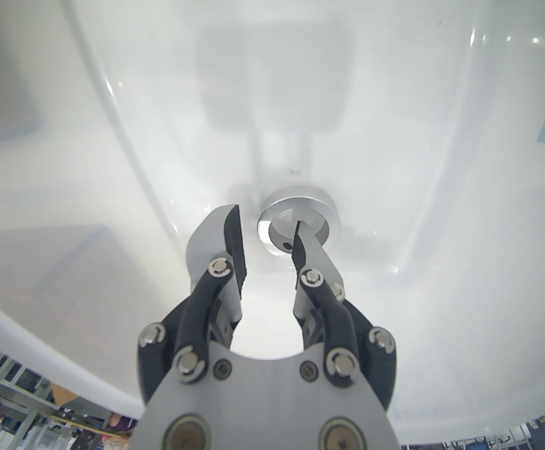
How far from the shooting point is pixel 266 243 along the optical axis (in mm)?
136

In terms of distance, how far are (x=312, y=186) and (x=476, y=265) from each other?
0.14m

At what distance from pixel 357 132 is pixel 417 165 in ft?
0.13

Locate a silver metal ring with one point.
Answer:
(298, 195)

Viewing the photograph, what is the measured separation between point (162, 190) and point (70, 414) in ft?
15.45

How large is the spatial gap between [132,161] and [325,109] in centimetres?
11.6

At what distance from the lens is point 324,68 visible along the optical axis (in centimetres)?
8.7

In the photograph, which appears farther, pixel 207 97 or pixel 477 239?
pixel 477 239

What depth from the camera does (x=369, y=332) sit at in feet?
0.24

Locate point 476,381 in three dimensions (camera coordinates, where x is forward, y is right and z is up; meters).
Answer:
(0.116, 0.137, -0.100)

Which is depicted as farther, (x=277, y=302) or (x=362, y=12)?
(x=277, y=302)

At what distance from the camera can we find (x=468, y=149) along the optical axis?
99mm

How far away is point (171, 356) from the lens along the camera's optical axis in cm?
6.7

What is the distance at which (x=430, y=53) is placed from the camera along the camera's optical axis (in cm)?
7.9

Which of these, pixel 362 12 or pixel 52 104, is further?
pixel 52 104

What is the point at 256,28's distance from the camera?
81mm

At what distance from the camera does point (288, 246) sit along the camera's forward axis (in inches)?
5.55

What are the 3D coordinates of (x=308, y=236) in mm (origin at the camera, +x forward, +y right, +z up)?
(119, 25, -5)
